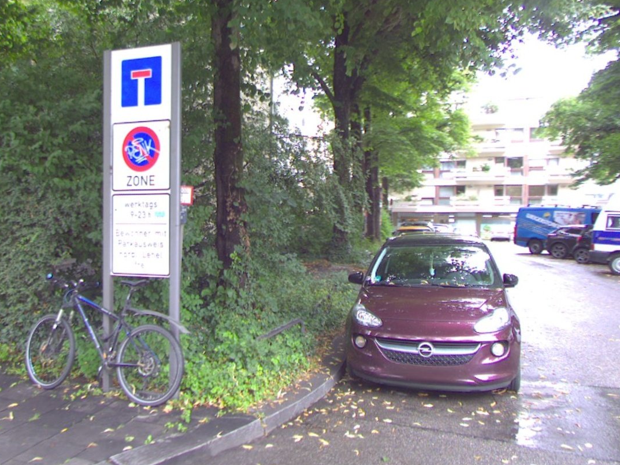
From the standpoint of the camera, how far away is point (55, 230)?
654 cm

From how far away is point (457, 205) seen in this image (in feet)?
205

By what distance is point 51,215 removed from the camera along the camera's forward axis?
214 inches

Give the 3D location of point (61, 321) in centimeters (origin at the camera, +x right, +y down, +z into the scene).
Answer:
(-262, 91, 576)

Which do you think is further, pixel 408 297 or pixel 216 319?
pixel 216 319

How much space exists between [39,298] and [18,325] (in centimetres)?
37

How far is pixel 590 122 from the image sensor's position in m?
33.0

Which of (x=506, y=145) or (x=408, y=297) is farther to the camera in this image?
(x=506, y=145)

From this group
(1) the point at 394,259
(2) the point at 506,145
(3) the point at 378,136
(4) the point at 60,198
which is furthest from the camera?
(2) the point at 506,145

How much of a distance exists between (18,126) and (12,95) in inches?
23.6

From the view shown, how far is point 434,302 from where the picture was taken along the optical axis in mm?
5796

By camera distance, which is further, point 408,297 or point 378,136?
point 378,136

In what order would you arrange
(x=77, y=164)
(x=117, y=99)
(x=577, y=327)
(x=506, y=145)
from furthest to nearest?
(x=506, y=145), (x=577, y=327), (x=77, y=164), (x=117, y=99)

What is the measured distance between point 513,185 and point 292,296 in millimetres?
60945

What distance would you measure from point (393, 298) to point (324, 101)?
2.03 m

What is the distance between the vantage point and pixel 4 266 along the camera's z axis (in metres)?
5.69

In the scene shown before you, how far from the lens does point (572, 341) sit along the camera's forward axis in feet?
27.2

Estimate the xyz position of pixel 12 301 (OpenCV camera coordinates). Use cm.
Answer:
(-328, 74, 594)

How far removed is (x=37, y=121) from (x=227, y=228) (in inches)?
106

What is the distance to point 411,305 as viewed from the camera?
5.88 m

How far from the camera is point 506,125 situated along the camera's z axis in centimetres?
6123

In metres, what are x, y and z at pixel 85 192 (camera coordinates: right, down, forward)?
(-2.35, -0.40, 5.76)

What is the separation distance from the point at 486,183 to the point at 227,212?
5759 cm
